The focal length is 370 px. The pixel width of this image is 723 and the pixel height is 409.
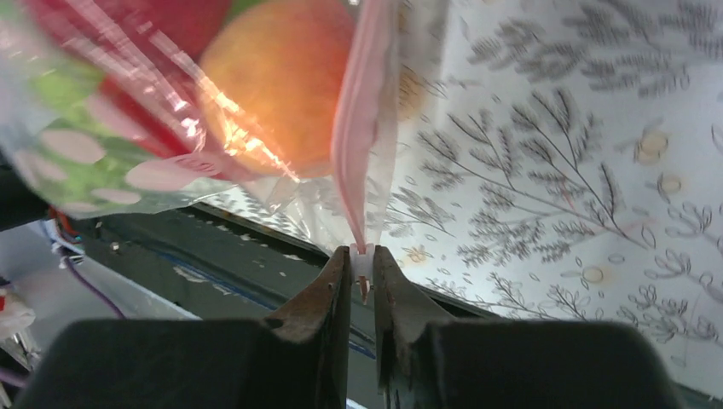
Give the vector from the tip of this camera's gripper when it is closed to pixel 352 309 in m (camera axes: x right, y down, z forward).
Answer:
(-0.008, 0.056, 0.122)

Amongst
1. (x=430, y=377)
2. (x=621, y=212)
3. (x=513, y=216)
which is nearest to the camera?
(x=430, y=377)

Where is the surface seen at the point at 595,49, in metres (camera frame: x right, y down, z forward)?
(0.098, -0.068, 0.155)

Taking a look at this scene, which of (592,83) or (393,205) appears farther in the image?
(393,205)

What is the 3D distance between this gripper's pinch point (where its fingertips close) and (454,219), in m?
0.084

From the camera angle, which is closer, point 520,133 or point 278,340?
point 278,340

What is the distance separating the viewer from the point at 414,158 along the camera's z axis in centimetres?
21.1

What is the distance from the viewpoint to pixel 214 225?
1.041 ft

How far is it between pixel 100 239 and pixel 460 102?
0.430m

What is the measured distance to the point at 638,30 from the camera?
0.482 feet

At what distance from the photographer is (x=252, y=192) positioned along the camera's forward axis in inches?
10.94

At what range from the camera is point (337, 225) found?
25.5cm

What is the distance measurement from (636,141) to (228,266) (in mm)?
305

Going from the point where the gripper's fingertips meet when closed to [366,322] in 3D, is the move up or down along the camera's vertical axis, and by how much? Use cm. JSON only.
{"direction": "down", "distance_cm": 6.5}

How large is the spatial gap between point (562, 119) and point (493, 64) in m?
0.042

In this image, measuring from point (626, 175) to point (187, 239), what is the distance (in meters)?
0.338

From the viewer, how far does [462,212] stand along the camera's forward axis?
0.209 metres

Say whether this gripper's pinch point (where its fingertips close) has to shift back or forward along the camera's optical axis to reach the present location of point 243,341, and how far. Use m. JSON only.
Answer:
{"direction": "back", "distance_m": 0.117}

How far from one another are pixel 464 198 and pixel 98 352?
0.192 meters

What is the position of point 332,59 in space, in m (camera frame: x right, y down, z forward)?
(-0.015, -0.066, 0.162)

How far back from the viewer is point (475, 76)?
18.1 cm

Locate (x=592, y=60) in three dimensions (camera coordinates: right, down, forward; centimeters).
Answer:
(9.8, -6.4, 15.7)

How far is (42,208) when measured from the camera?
418mm

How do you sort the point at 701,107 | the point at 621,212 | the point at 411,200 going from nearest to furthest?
1. the point at 701,107
2. the point at 621,212
3. the point at 411,200

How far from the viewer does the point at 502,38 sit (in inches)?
6.69

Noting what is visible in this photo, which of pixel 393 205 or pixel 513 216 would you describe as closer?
pixel 513 216

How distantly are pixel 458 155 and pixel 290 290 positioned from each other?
6.95 inches
